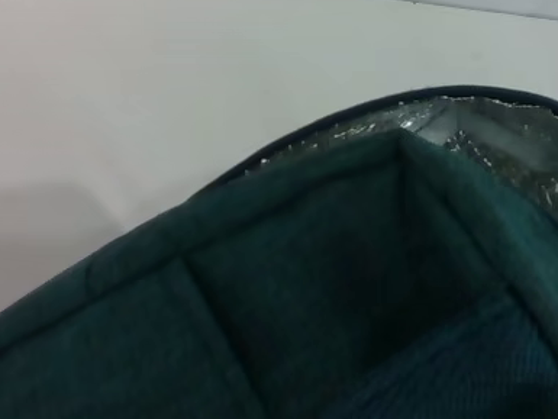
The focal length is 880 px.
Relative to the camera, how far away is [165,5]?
0.480 meters

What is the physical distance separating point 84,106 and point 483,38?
1.227 feet

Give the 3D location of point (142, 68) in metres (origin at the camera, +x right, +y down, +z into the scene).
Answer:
(-0.068, -0.071, 0.449)

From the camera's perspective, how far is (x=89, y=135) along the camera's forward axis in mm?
410

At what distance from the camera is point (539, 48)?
735 mm

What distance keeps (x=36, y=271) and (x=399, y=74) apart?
12.09 inches

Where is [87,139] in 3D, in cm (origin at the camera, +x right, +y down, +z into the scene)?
(-8.6, -3.2, 40.8)

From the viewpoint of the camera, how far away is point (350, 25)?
578 mm

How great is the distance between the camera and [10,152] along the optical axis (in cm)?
38.1

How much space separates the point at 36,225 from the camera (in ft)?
1.224

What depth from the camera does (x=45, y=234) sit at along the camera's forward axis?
374 mm

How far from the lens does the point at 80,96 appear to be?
1.369 ft

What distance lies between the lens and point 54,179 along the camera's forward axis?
1.275 feet

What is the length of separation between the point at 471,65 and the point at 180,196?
0.313m

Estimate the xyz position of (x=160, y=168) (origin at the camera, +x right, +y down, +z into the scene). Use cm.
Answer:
(-5.6, -2.0, 42.6)
